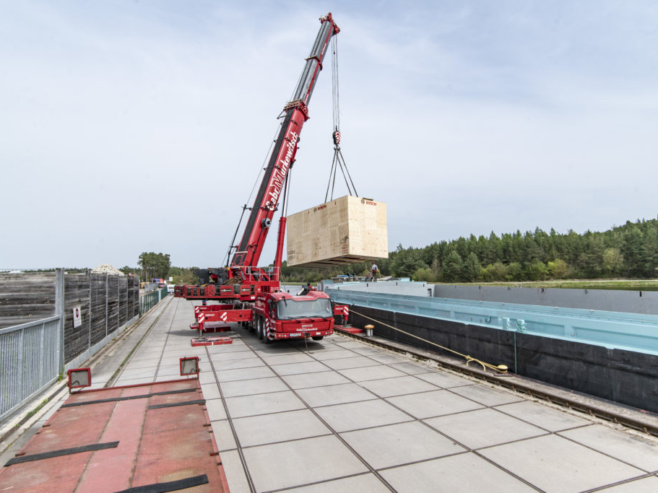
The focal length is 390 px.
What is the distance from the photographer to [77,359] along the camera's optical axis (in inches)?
464

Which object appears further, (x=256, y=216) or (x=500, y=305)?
(x=256, y=216)

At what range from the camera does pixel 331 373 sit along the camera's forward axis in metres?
10.6

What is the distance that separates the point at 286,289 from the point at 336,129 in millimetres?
9151

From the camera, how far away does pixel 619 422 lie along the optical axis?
6335 mm

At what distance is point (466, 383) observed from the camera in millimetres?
9243

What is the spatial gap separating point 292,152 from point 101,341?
11.9 metres

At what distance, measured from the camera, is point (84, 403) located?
5069 millimetres

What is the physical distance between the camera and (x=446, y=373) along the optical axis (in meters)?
10.3

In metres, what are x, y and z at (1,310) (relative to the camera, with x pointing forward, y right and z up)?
(8.65, -6.95, -1.36)

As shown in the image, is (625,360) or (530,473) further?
(625,360)

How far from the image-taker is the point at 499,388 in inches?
342

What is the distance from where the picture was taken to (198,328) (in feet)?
57.6

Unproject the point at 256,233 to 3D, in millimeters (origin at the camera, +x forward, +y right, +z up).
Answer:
(19015, -3473, 624)

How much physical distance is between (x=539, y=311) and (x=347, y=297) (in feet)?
34.5

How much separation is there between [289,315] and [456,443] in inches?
346

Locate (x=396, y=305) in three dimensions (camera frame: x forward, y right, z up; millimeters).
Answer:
(16244, 2801, -2457)

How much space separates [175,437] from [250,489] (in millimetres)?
1459

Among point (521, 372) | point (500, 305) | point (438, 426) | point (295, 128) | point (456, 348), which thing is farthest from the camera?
point (295, 128)

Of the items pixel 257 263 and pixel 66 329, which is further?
pixel 257 263

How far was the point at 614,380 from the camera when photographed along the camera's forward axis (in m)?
7.17

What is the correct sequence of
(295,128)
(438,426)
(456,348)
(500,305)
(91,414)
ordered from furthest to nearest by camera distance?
(295,128), (500,305), (456,348), (438,426), (91,414)

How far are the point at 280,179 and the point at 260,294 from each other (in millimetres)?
5802
